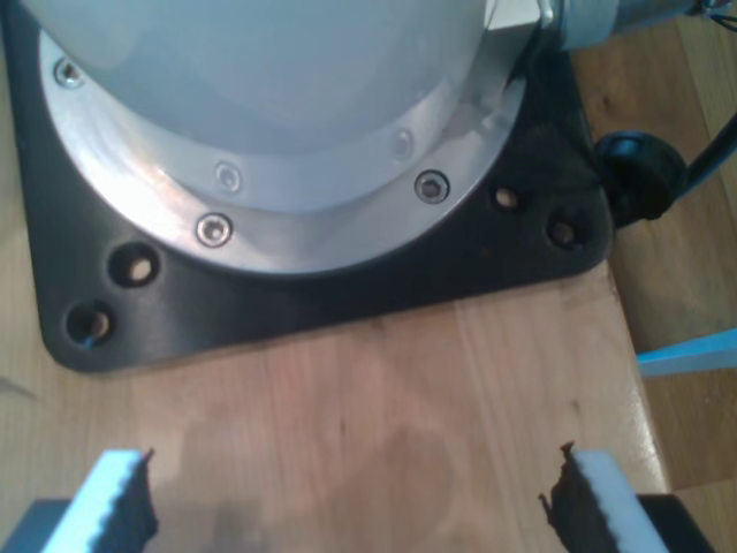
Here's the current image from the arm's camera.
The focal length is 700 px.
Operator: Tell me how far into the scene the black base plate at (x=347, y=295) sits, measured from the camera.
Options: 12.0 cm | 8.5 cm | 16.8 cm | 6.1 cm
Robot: 16.8 cm
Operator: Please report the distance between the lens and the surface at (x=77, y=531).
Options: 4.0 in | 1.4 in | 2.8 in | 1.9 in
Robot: 4.0 in
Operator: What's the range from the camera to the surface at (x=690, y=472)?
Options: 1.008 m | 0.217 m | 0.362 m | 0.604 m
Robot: 1.008 m
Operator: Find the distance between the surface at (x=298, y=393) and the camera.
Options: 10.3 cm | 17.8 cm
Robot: 17.8 cm
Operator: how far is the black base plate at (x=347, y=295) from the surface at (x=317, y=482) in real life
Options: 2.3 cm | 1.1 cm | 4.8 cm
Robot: 4.8 cm
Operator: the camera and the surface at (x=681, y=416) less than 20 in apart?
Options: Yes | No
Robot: No
